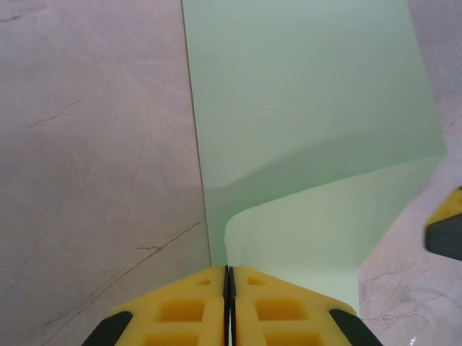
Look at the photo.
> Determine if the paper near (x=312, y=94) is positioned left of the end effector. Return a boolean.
False
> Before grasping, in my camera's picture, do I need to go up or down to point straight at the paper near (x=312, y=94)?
Nudge it up.
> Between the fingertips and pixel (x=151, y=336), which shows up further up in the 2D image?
The fingertips are further up in the 2D image.
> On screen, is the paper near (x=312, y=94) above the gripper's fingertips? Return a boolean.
True.
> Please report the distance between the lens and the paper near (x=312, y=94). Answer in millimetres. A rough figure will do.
It's about 143 millimetres away.
